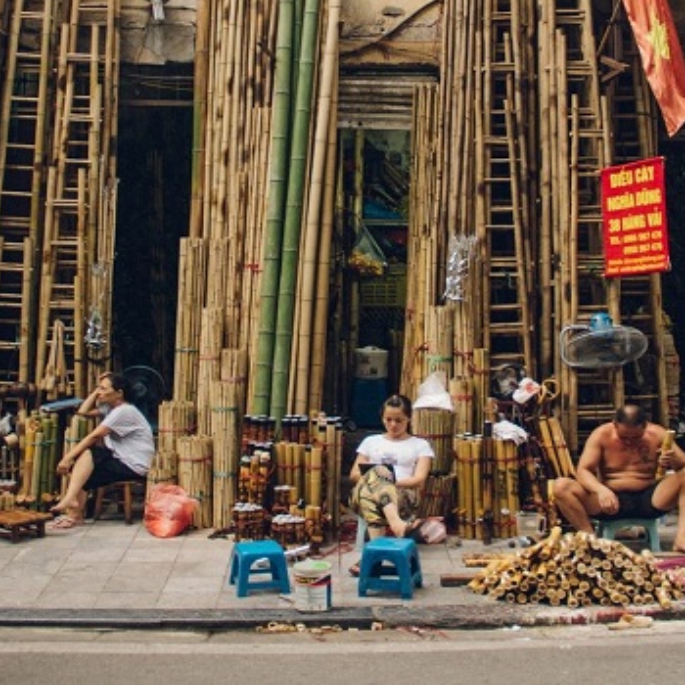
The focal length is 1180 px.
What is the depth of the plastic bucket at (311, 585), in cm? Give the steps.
Edge pixels: (310, 558), (310, 612)
Real size ≈ 30.7 cm
Apparent size = 612 − 558 = 54 px
Depth = focal length × real size ÷ apparent size = 1180 × 30.7 ÷ 54 = 670.9 cm
